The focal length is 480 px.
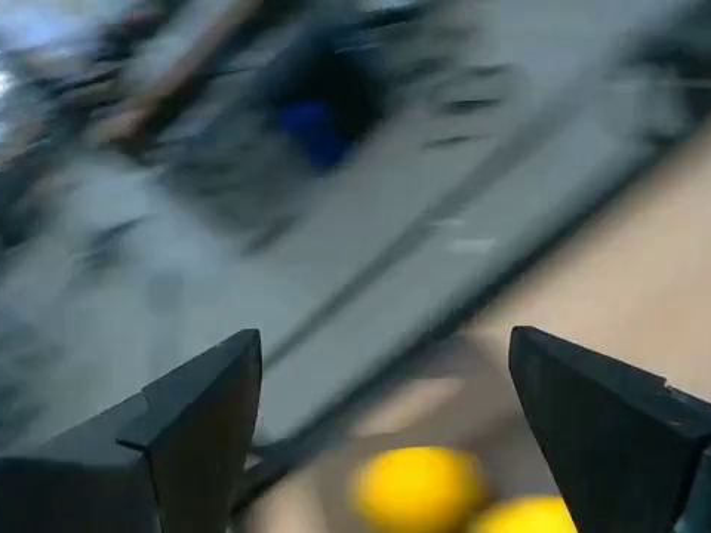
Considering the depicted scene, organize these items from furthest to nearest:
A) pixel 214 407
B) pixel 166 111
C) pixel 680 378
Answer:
pixel 166 111 → pixel 680 378 → pixel 214 407

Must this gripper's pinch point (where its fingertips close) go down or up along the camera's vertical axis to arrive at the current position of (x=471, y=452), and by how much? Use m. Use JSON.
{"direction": "down", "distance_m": 0.100}

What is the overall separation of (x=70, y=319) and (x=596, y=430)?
3493 mm

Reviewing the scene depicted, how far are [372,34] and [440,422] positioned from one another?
211.6cm

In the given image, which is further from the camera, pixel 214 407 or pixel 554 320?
pixel 554 320

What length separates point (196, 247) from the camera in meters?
2.598

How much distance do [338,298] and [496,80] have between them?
1164 mm

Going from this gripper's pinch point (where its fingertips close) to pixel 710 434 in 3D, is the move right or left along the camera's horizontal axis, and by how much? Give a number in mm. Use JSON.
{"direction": "right", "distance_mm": 38}

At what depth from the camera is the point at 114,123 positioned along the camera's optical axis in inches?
94.91

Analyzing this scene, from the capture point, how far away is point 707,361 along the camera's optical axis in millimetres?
268

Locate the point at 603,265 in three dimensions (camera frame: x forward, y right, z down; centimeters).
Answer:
(33.8, 17.2, 0.0)

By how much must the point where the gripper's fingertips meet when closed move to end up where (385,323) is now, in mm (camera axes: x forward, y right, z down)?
(1534, 95, 175)

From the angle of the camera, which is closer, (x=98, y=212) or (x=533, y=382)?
(x=533, y=382)

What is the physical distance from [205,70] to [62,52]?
0.782m

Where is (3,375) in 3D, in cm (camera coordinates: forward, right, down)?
(296.7, -226.4, 70.0)

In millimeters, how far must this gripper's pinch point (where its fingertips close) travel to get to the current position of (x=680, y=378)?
241

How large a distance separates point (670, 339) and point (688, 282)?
4.1 centimetres

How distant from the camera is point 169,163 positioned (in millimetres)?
2421

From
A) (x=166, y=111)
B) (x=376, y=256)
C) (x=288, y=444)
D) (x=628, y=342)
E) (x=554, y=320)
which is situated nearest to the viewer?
(x=628, y=342)

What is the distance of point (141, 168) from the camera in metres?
2.482

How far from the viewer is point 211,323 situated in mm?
2265

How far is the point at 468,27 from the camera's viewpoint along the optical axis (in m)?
2.127

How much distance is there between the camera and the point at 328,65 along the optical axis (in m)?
2.168

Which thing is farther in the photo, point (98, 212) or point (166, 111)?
point (98, 212)

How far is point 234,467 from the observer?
0.308 ft

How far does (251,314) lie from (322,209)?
611 millimetres

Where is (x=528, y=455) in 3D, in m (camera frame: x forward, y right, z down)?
(0.292, 0.104, 0.115)
